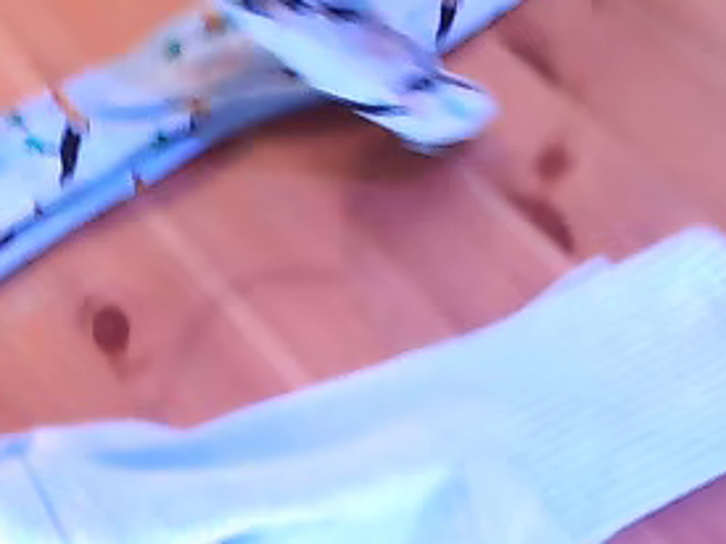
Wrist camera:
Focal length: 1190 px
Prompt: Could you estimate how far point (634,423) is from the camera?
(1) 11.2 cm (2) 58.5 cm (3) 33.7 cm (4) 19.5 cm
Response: 3

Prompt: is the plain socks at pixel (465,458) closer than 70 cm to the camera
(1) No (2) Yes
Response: 2

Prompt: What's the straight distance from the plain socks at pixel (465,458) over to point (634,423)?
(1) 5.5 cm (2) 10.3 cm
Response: 1

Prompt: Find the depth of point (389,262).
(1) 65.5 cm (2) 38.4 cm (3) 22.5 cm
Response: 2

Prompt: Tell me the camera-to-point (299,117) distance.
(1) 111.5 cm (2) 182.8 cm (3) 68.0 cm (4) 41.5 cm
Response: 4

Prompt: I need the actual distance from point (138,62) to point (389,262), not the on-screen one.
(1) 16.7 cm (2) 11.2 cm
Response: 2

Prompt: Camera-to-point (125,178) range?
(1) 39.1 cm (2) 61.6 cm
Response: 1

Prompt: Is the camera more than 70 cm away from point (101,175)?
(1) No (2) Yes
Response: 1

